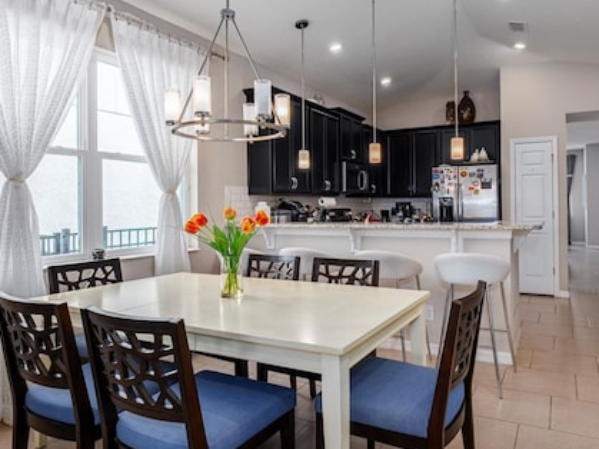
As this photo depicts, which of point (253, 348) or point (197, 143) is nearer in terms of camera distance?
point (253, 348)

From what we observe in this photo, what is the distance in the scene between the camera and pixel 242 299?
7.74 feet

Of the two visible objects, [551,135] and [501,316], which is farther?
[551,135]

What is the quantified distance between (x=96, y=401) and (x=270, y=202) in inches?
140

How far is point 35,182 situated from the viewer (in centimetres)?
318

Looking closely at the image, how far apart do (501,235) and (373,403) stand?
2.04m

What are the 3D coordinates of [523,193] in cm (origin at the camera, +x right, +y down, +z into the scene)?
(288, -39, 572)

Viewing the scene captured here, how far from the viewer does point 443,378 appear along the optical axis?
1.62 metres

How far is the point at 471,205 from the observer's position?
6223 millimetres

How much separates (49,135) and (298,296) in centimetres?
190

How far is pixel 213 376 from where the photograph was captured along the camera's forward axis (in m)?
2.11

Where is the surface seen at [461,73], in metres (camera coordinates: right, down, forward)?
(2.23, -2.08, 6.14)

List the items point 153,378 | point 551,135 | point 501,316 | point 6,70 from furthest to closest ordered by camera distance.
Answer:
point 551,135 → point 501,316 → point 6,70 → point 153,378

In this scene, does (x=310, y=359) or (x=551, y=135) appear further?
(x=551, y=135)

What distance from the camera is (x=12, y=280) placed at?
2863mm

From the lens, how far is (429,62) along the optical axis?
5702 mm

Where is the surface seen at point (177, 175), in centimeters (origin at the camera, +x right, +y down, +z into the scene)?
(-98, -41, 393)

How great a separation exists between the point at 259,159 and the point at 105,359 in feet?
10.9

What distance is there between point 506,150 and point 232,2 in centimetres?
390

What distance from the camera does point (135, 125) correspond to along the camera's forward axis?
364 cm

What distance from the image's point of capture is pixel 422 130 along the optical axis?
7077 millimetres

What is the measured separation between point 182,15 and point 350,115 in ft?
9.78

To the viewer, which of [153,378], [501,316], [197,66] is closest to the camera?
[153,378]
